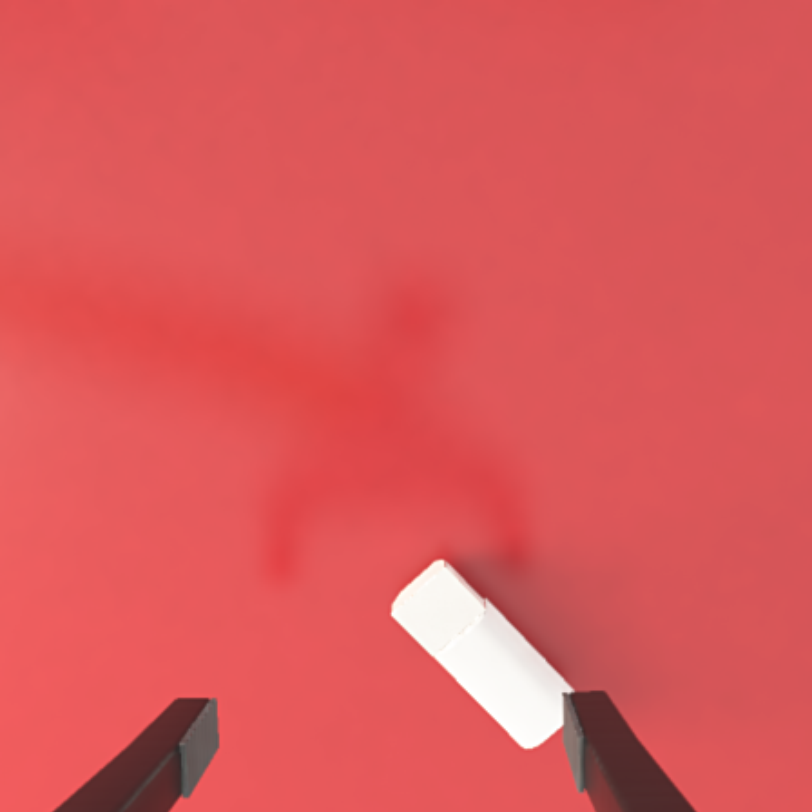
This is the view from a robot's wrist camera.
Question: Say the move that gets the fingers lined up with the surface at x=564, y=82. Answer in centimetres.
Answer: right 4.5 centimetres; up 15.7 centimetres

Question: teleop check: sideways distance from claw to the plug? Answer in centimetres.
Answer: right 2.3 centimetres

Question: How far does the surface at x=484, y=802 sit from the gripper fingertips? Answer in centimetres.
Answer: approx. 8.6 centimetres

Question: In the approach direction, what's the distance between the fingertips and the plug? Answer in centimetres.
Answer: approx. 4.1 centimetres

